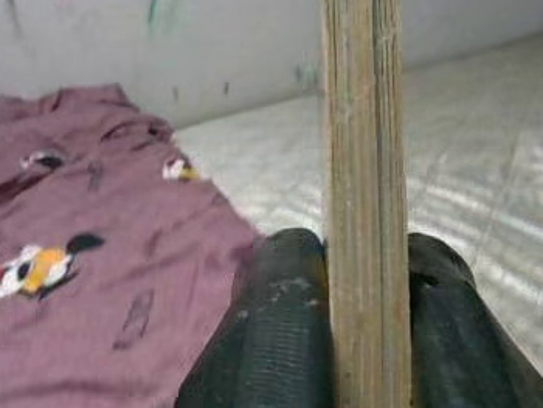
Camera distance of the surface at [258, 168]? roughly 975 mm
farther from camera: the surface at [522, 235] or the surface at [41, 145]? the surface at [41, 145]
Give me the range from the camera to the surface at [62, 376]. roughly 479 mm
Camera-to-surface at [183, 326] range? roughly 513 mm
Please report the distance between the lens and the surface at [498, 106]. roughly 1045 mm
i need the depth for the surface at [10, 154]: roughly 1093 mm
